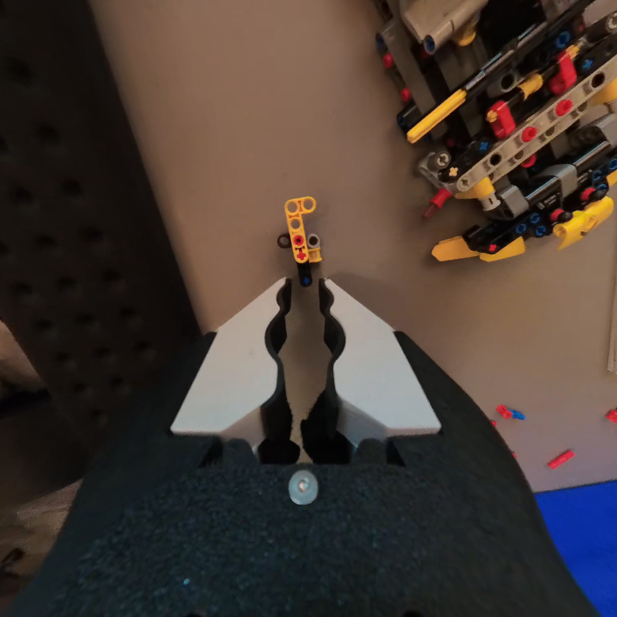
Report the depth value at point <118, 412>. (in centimetres) 17.0 centimeters
What's the distance from my viewpoint to point <9, 245>? (in centimetres) 12.9 centimeters
In terms of distance from the camera, does point <494, 432> exceed point <190, 116>? Return a boolean. false
Point <66, 82> — depth? (in centimetres) 10.9 centimeters
I'm trying to figure out if point <114, 506> or point <300, 312> is closer to the camera. Which? point <114, 506>
What's the spatial distance between point <114, 506> and point <66, 82>? (in centimetres) 15.9 centimeters
Next, the distance between point <9, 245> and point <118, 412>. (in centimetres) 11.1 centimeters
